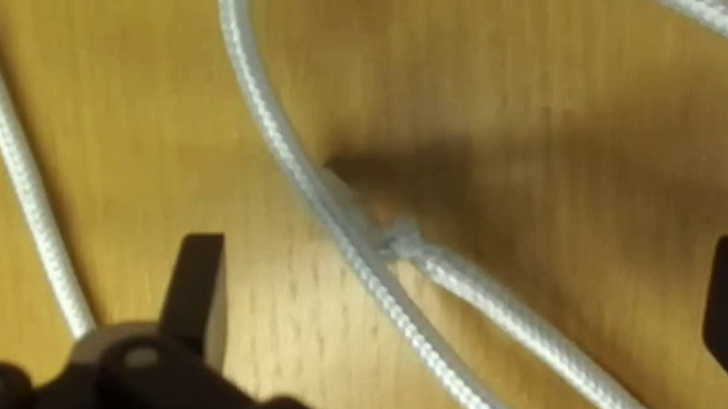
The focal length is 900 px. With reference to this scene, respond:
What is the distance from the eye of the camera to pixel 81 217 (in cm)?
21.2

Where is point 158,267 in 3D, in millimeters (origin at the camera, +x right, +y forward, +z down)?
(-48, 209, 15)

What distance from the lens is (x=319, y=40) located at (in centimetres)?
18.8

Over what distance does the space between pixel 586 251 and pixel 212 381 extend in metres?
0.10

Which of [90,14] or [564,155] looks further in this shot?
[90,14]

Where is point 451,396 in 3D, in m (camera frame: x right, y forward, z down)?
(0.018, 0.190, 0.039)

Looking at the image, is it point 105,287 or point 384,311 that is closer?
point 384,311

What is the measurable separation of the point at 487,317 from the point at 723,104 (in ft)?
0.20

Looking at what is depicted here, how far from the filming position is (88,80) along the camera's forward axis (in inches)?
8.08

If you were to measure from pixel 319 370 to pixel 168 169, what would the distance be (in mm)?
56

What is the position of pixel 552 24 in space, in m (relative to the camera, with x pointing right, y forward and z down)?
(0.036, 0.175, -0.035)

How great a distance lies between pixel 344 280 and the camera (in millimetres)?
196

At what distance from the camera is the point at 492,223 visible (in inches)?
7.31

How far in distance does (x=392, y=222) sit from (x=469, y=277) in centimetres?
2.0

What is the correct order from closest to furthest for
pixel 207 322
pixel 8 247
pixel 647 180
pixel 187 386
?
pixel 187 386 → pixel 207 322 → pixel 647 180 → pixel 8 247

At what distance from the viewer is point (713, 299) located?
166 millimetres

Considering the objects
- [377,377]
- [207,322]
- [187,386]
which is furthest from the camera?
[377,377]

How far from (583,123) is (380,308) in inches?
2.17

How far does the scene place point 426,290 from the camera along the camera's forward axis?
0.19 meters

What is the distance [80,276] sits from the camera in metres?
0.21

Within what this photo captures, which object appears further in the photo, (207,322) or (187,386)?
(207,322)

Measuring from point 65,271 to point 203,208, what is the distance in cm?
3.9

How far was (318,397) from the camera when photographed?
0.664 ft
